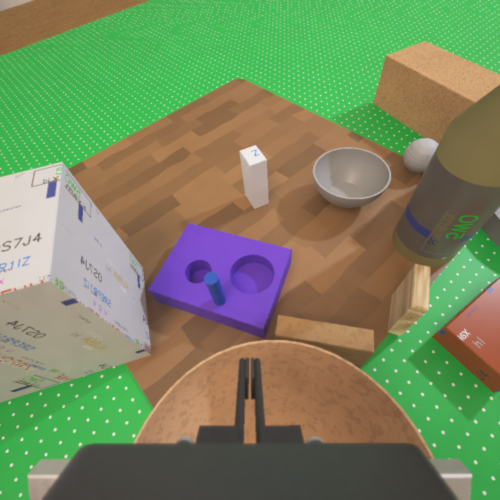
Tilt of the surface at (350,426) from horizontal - 58°
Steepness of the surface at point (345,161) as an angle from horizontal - 63°
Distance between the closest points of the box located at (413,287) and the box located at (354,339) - 2.7 centimetres
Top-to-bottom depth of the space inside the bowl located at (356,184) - 3.4 centimetres
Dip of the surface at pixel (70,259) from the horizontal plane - 90°
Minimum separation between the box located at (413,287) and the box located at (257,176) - 17.0 centimetres
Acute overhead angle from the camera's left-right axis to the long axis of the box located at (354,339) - 12°
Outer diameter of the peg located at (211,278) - 1.1 centimetres
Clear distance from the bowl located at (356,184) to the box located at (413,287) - 9.2 centimetres
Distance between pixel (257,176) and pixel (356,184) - 12.9 centimetres
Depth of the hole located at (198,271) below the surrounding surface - 1.9 centimetres
